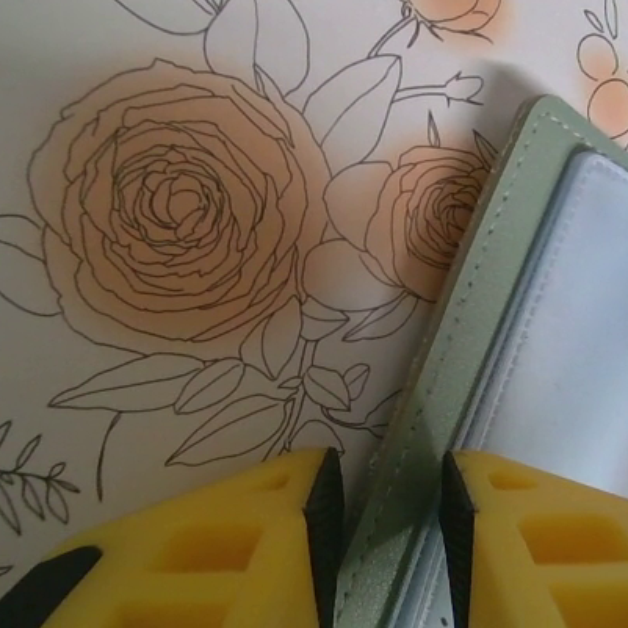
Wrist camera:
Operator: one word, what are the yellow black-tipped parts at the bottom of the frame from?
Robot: gripper
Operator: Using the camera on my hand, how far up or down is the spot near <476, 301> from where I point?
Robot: Up by 2.3 cm
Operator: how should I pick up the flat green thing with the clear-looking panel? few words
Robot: pinch the border gently, don't crease the panel
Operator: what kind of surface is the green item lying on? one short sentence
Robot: It's on a pale surface printed with outlined flowers and leaves, some shaded peach.
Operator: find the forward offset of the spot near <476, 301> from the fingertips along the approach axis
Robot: 1.4 cm
